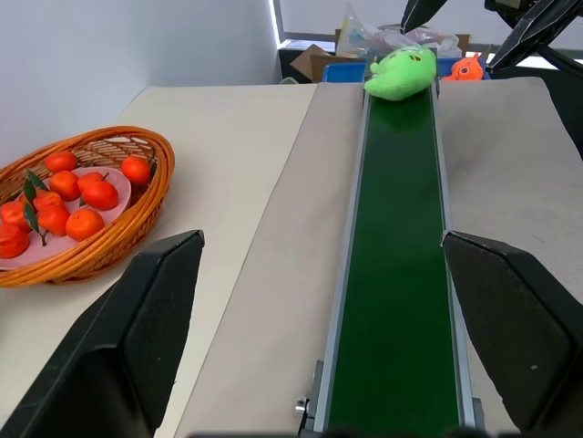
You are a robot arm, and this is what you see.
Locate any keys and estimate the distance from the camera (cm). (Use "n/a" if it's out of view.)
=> n/a
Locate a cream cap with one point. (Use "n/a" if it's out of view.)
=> n/a
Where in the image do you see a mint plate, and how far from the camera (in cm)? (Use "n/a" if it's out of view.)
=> n/a
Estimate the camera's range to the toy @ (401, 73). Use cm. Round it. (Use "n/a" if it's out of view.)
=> The depth is 46 centimeters.
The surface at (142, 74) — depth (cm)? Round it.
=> It's about 76 centimeters away.
